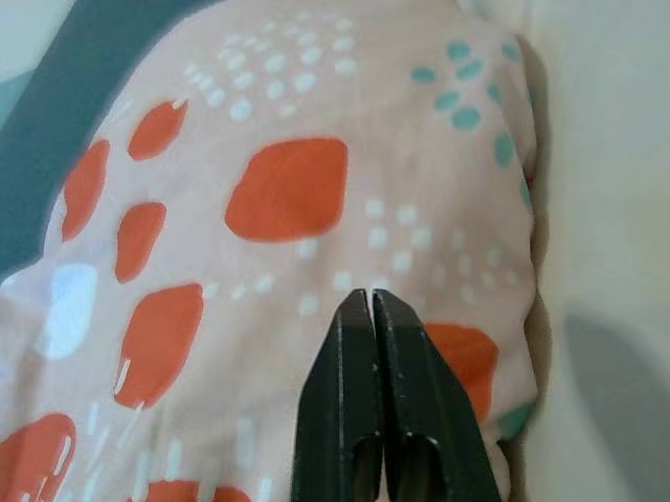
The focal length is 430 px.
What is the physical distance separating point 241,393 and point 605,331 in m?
0.12

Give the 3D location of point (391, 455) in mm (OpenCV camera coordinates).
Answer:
(9, 36, 71)

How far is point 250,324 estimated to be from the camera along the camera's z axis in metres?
0.15

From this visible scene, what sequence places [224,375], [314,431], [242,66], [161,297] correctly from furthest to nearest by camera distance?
[242,66] > [161,297] > [224,375] > [314,431]

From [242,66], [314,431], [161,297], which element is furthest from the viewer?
[242,66]

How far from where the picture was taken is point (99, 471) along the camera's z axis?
0.16 m

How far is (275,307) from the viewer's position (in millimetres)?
151

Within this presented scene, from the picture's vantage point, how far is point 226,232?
17.8cm

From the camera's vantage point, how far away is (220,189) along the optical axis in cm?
19.5

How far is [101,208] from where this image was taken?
0.25m

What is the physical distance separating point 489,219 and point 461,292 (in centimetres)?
3.4

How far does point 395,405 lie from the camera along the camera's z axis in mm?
71

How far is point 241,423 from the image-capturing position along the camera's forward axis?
0.456ft

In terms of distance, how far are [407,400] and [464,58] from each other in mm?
179

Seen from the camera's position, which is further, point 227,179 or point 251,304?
point 227,179

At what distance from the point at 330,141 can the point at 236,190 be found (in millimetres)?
48

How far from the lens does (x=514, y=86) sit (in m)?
0.20

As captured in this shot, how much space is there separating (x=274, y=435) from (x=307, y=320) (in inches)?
1.50

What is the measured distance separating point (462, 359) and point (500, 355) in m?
0.02

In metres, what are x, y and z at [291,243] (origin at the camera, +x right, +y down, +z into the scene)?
(-0.017, 0.000, 0.161)

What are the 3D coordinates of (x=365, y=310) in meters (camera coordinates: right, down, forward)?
(0.007, 0.015, 0.095)

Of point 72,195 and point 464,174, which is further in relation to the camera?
point 72,195
